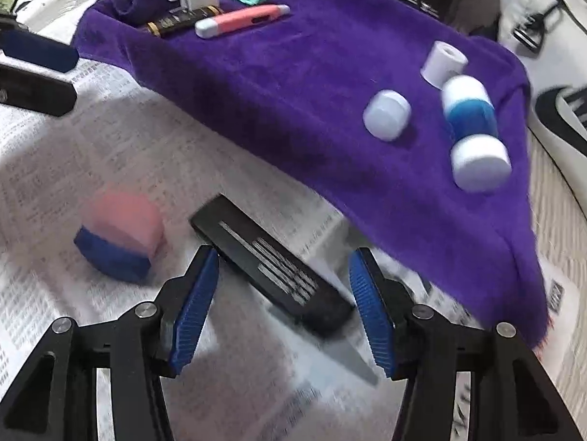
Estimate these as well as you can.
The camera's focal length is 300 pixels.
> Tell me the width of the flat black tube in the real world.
2.1 cm
